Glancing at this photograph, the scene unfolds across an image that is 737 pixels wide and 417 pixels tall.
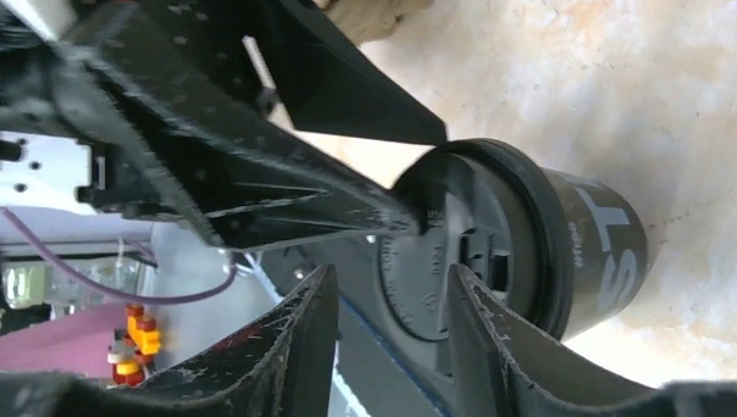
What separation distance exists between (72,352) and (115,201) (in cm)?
55.7

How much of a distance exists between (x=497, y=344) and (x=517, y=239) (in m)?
0.080

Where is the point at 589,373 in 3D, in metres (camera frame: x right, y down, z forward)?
(0.032, 0.024, 0.074)

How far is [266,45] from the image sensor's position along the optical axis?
0.701ft

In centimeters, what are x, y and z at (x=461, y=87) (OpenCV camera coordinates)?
(5.8, -7.5, 32.0)

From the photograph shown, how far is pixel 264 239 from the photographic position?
8.46 inches

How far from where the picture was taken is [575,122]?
0.841 feet

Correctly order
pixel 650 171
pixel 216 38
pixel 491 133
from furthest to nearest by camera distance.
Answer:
1. pixel 491 133
2. pixel 650 171
3. pixel 216 38

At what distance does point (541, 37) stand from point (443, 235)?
0.146 metres

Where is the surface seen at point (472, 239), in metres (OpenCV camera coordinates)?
(0.036, 0.010, 0.177)

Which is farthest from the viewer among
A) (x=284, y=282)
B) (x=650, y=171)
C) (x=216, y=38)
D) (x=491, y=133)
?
(x=284, y=282)

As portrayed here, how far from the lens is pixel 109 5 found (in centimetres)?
15.6

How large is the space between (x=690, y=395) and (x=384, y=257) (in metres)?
0.182

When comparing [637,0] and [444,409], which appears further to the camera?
[444,409]

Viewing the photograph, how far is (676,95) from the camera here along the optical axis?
0.216 metres

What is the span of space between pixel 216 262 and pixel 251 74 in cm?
43.8

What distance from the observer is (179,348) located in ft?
2.383

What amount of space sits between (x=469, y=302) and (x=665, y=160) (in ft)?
0.527

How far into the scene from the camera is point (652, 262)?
0.740 ft

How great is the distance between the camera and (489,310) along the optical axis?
0.343ft

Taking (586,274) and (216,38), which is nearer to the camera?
(586,274)

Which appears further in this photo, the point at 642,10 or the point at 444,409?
the point at 444,409

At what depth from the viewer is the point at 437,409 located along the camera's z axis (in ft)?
1.083
